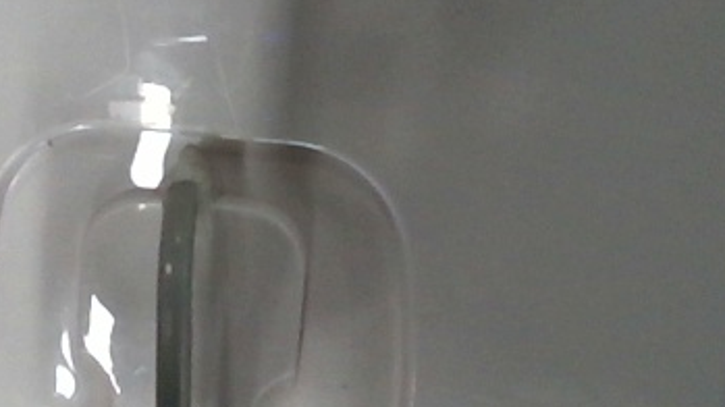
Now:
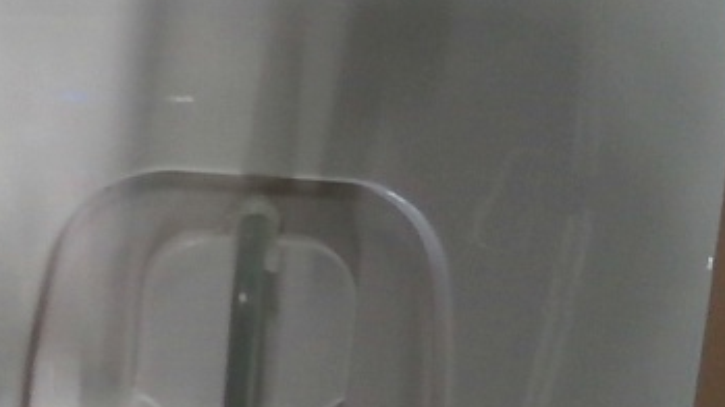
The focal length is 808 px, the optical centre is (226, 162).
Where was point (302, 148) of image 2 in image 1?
[241, 107]
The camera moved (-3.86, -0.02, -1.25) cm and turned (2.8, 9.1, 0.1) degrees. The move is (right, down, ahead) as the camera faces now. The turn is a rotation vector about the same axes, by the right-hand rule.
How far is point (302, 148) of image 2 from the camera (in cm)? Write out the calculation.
Match in image 1: (241, 107)
Lens distortion: small
Without the rotation = (241, 107) rotated by (-2.8, -9.1, -0.1) degrees = (112, 146)
Disparity in x = 112 − 302 = -190 px
Pixels from centre = 112 − 226 = -114 px
Depth = (focal length × move right − pixels from centre × move ahead) ÷ disparity = (808 × (-3.86) − (-114) × (-1.25)) ÷ (-190) = (-3118.88 − 142.5) ÷ (-190) = -3261.38 ÷ (-190) = 17.2 cm
